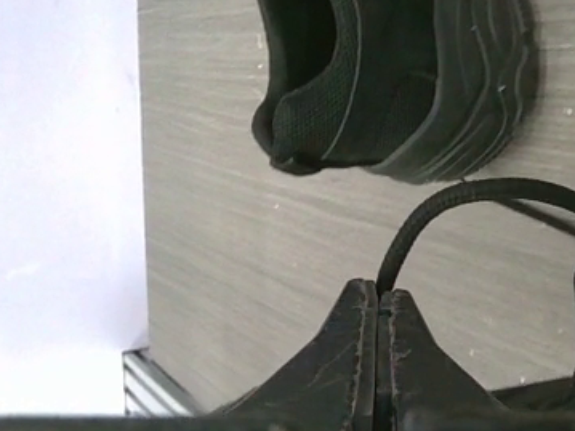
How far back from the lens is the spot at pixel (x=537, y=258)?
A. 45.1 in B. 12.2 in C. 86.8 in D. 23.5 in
B
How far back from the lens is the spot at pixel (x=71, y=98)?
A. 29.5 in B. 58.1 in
A
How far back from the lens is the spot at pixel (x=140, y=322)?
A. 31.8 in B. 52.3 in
A
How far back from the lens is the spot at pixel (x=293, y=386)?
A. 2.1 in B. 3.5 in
B
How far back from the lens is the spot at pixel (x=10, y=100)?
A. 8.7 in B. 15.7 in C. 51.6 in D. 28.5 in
D
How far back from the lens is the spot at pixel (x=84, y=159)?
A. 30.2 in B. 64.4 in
A
